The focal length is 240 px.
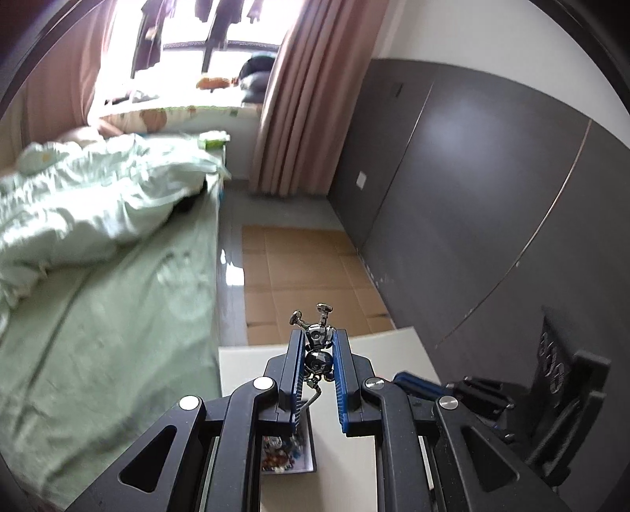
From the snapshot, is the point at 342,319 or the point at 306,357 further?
the point at 342,319

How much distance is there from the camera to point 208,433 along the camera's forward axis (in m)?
0.059

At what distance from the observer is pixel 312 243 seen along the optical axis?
1.441 m

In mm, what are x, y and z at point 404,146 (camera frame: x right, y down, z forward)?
(430, -625, 1023)

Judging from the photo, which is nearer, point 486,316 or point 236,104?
point 486,316

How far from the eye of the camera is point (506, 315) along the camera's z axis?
58.7 cm

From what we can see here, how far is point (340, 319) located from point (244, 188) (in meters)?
1.202

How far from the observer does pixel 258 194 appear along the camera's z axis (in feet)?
5.569

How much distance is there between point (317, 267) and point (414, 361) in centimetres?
87.2

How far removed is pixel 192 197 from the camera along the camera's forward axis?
0.668 metres

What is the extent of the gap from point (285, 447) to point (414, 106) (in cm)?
134.0

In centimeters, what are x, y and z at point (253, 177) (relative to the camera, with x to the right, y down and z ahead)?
(-43.1, -66.2, 153.2)

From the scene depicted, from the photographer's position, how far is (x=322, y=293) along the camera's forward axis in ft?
3.862

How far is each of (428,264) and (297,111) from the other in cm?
116.0

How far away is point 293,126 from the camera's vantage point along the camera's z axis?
1314 millimetres

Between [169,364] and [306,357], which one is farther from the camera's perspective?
[169,364]

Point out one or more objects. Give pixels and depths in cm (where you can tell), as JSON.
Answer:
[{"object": "bed", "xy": [98, 315]}, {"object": "white table", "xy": [252, 366], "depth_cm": 39.9}, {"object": "small dark jewelry box", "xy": [289, 453], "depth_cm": 28.8}, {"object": "silver robot-shaped pendant", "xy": [317, 356], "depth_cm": 11.3}]

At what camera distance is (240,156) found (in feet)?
4.914
